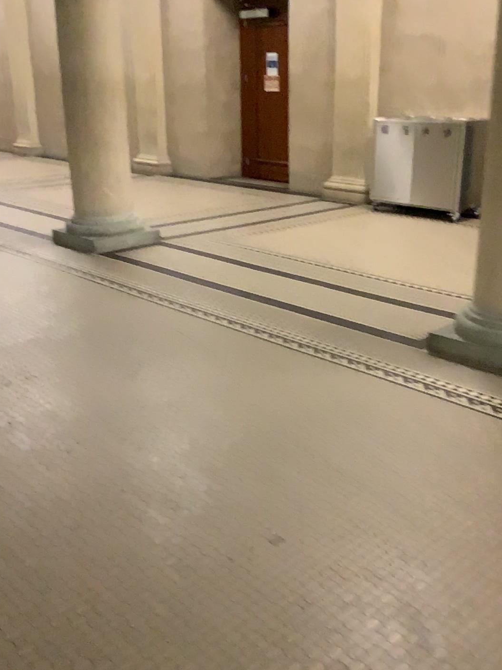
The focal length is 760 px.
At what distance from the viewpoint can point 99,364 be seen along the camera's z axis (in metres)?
4.09

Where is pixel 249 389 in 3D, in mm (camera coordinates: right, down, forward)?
(-9, 270, 3769)

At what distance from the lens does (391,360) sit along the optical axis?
4.16m

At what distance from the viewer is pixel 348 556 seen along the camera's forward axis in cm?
242

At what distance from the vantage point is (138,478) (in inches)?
115

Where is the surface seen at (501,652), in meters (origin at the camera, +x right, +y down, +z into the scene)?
(0.67, 0.85, 2.00)

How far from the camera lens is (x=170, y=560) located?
7.94 ft

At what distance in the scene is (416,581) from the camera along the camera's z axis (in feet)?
7.53

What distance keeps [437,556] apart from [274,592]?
56 cm

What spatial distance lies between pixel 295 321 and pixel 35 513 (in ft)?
8.03

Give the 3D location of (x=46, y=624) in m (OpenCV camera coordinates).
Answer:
(-0.58, 0.82, 2.15)

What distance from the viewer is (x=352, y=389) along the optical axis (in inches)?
148

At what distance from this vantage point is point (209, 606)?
2.20m

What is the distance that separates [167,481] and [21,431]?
0.83 meters

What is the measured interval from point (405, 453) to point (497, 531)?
621mm

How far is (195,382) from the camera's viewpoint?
3.85 meters
